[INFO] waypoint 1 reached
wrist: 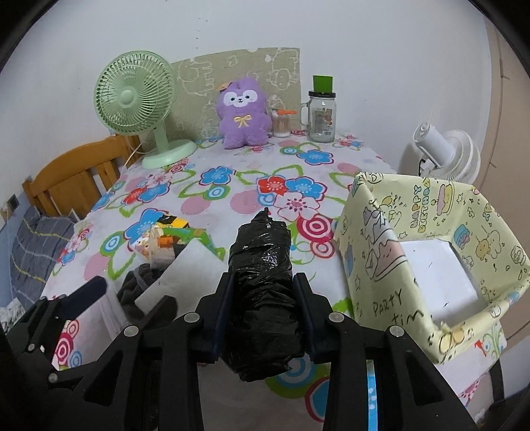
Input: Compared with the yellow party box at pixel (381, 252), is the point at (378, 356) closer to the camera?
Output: Yes
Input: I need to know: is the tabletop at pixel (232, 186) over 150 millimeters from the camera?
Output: Yes
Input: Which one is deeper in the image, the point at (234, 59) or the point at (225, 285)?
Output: The point at (234, 59)
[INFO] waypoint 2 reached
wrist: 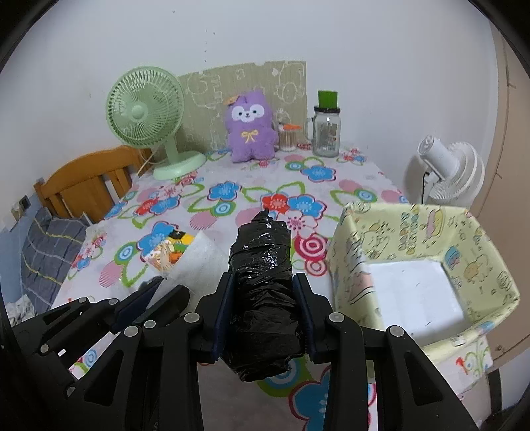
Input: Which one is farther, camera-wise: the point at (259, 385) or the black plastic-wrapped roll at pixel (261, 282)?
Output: The point at (259, 385)
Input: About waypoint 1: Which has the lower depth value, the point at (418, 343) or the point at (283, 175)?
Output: The point at (418, 343)
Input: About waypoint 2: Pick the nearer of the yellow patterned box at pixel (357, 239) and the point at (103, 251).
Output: The yellow patterned box at pixel (357, 239)
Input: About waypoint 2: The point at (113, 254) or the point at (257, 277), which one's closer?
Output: The point at (257, 277)
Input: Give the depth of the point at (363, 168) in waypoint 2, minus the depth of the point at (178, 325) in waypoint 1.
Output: 391 millimeters
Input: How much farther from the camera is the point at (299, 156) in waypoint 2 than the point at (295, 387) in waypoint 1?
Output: 416 millimeters
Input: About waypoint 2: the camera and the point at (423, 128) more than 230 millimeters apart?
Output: Yes
